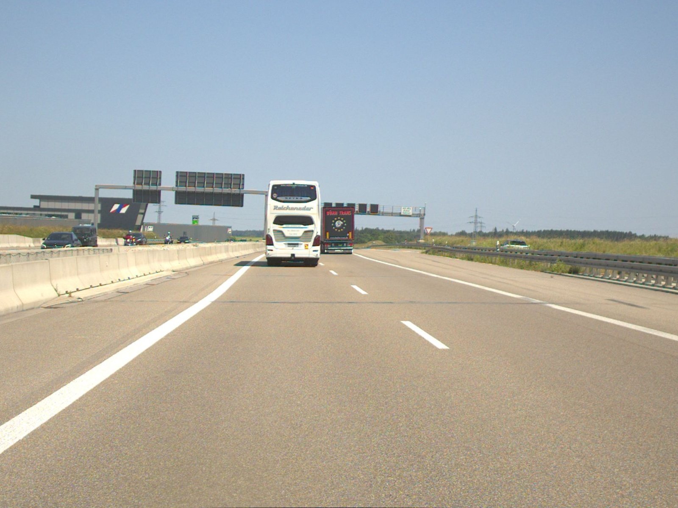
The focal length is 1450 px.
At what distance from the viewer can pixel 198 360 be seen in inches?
684

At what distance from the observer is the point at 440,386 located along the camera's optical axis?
48.2 feet

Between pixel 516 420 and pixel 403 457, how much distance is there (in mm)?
2403

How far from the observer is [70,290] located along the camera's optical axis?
100 feet

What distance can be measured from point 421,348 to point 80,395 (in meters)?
6.77

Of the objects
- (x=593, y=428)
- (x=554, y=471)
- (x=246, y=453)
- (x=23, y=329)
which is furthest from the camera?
(x=23, y=329)

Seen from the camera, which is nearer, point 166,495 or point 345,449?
point 166,495

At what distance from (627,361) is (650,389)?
311 centimetres

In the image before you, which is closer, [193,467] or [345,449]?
[193,467]

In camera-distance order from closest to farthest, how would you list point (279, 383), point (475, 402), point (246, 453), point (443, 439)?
1. point (246, 453)
2. point (443, 439)
3. point (475, 402)
4. point (279, 383)

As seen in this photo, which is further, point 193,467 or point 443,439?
point 443,439

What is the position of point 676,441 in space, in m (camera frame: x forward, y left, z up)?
(11.05, -2.56, -1.41)

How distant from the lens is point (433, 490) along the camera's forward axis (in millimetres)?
8794

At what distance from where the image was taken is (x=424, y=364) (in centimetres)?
1711

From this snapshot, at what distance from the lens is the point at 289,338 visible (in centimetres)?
2096

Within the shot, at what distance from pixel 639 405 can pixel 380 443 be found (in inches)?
140

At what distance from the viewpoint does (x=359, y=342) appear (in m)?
20.1

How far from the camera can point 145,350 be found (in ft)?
61.2

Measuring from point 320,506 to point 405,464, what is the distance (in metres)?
1.58

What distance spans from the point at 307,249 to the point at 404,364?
160 feet

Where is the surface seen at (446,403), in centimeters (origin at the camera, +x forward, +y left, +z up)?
(1326, -98, -136)

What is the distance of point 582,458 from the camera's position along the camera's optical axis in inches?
400

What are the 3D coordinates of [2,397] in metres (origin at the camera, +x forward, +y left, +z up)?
(13.34, 3.10, -1.32)
